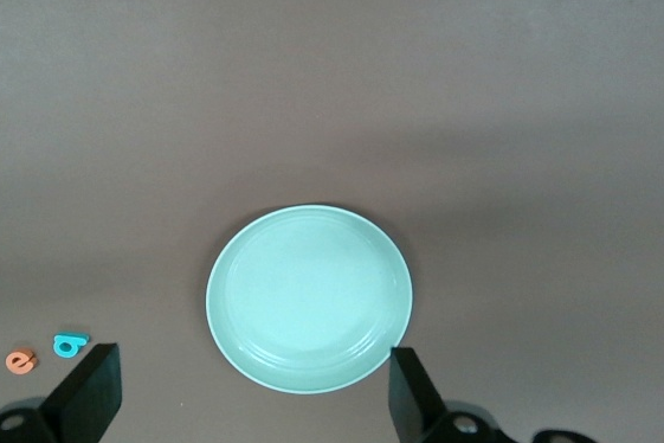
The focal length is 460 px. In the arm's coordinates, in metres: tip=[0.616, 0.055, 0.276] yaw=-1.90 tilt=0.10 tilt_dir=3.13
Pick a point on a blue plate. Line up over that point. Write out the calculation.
Blue plate: at (311, 286)
Spot straight below the gripper: (266, 193)
Gap right in the image ≈ 0.043 m
Gap up in the image ≈ -0.095 m
Image right, in the arm's axes = (cos(yaw), sin(yaw)) = (cos(-1.90), sin(-1.90)) = (-0.323, -0.946)
Image up, in the arm's axes = (-sin(yaw), cos(yaw)) = (0.946, -0.323)
Move = gap right × image right + gap up × image up = 0.043 × (-0.323, -0.946) + (-0.095) × (0.946, -0.323) = (-0.104, -0.010) m
New position = tip + move = (0.616, 0.055) + (-0.104, -0.010) = (0.512, 0.045) m
Distance to move = √((-0.104)² + (-0.010)²) = 0.104 m
Lined up before the move (within 0.02 m)? 0.104 ≥ 0.02, so no
